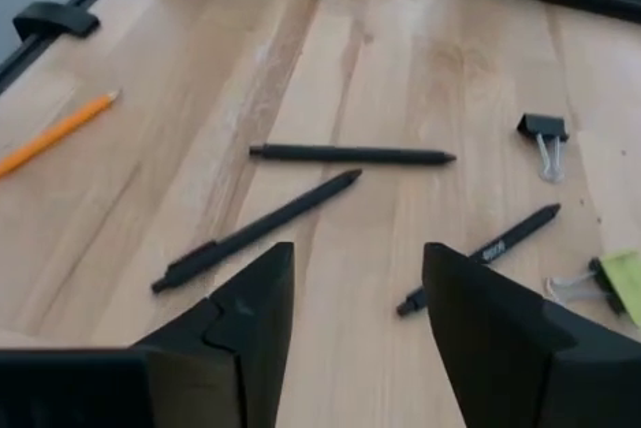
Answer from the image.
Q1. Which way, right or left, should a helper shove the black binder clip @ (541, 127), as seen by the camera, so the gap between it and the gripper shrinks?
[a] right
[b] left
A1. b

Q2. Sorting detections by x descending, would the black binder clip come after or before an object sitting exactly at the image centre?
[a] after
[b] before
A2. b

